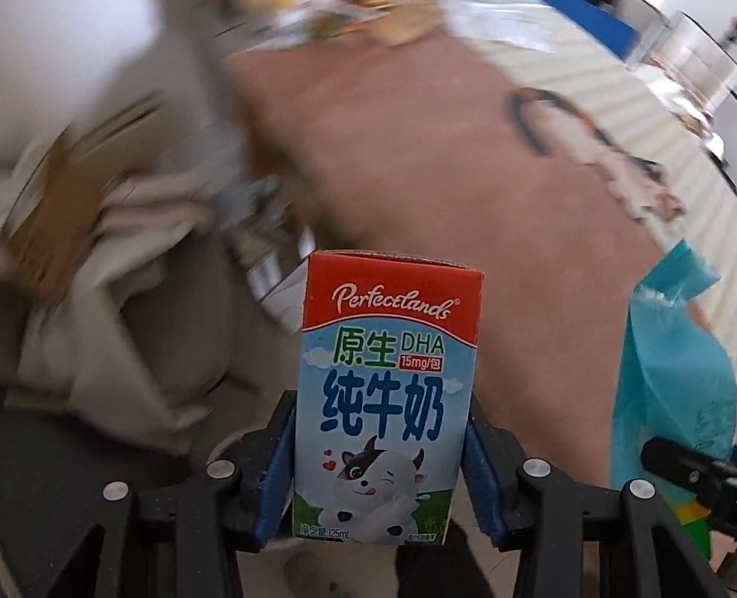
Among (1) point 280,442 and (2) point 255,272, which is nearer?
(1) point 280,442

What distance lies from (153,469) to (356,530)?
0.793 metres

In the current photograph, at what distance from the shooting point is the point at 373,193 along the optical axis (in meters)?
0.322

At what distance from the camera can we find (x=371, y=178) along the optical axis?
1.072ft

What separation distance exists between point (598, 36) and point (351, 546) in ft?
5.251

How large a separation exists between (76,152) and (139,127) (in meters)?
0.142

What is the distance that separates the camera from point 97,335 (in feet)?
1.340

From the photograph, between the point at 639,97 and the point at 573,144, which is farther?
the point at 639,97

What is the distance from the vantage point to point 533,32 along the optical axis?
469mm

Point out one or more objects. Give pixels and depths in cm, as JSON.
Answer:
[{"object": "brown rug", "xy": [464, 182], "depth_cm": 33.7}, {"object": "bag", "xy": [674, 374], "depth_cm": 11.5}, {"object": "milk carton", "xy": [386, 405], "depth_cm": 9.5}]

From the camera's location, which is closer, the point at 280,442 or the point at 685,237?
the point at 280,442

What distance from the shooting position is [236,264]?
3.089 feet

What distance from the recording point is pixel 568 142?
1.256 ft

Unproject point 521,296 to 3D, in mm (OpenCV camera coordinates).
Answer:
(133, -2, 302)

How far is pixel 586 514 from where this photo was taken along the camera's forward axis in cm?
6.1

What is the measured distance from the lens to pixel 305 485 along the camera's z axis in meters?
0.094

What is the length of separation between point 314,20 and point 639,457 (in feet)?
1.812

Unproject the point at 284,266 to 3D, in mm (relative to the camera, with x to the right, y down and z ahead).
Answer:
(-245, -94, 1048)
